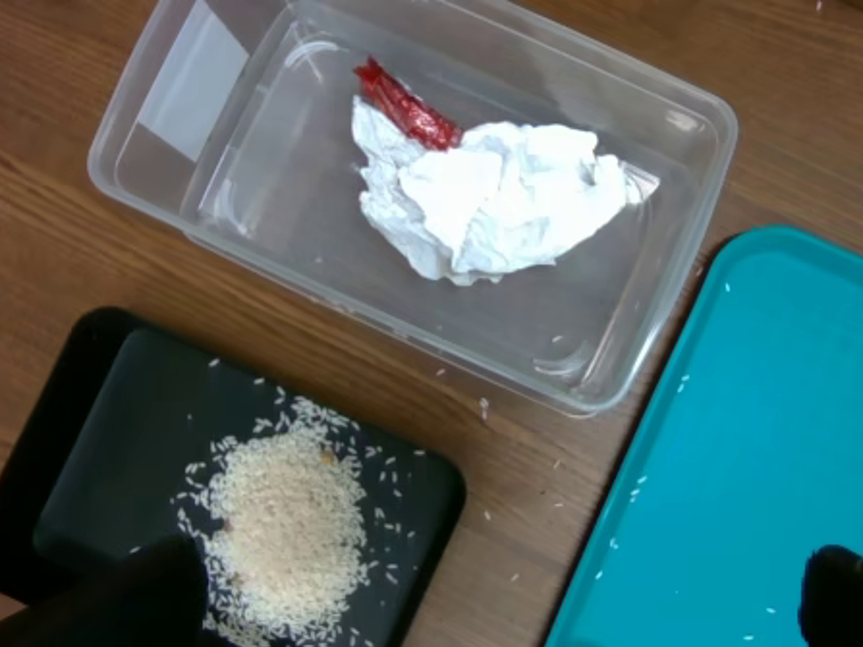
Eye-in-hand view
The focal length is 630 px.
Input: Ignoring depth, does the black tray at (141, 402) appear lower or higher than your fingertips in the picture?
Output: higher
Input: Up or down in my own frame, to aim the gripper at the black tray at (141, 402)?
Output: down
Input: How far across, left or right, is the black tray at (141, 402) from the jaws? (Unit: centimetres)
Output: left 24.7
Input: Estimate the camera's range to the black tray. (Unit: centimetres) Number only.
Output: 42.3
